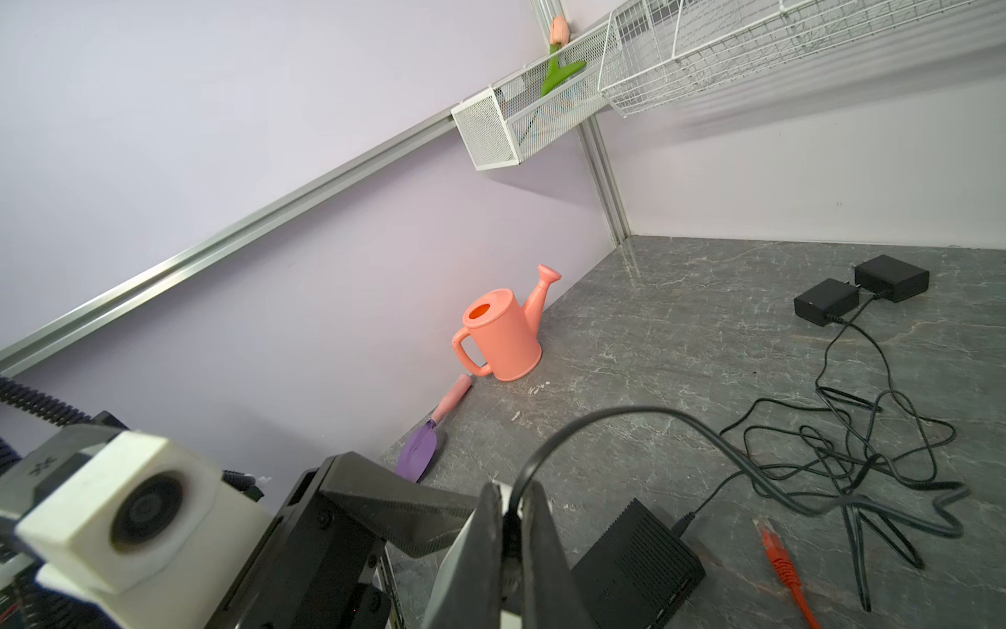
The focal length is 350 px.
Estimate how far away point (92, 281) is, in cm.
43.4
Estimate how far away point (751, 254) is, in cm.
56.8
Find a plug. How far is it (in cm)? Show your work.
Location: (888, 276)
Endpoints: (884, 295), (898, 260)
Size in the image = sqrt((898 - 884)**2 + (295 - 260)**2) = 38 px
True size ~ 4.4 cm
Distance = focal length * true size / size in the image = 350 * 4.4 / 38 = 40.5 cm
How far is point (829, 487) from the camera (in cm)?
29.3
